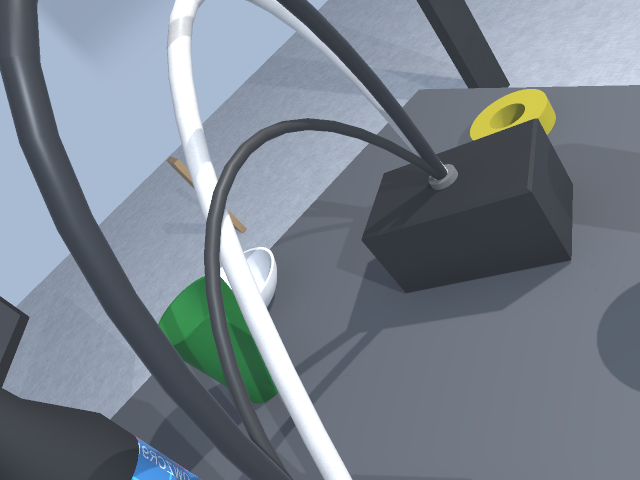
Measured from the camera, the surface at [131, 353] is 2.6 metres away.
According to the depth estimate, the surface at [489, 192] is 0.4 metres from the camera.
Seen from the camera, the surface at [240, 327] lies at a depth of 0.4 metres.
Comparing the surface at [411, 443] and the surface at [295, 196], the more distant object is the surface at [295, 196].
